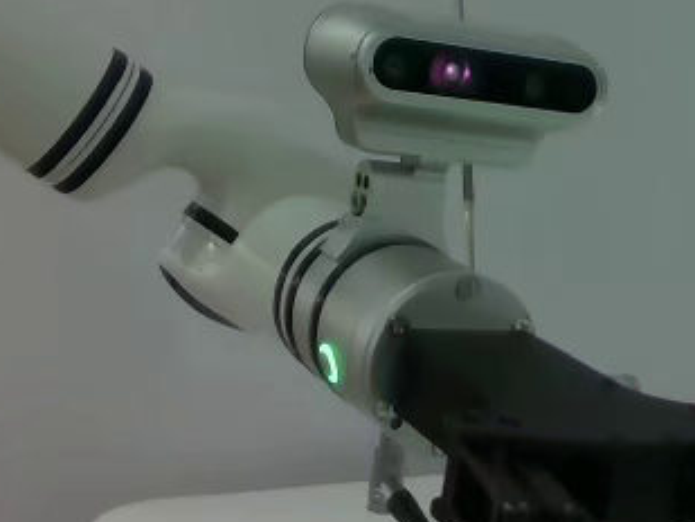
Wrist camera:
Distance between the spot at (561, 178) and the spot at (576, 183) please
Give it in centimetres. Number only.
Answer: 1.0
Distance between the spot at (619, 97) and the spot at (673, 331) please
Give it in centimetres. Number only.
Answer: 14.8
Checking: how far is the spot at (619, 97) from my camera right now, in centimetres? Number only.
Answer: 77.8
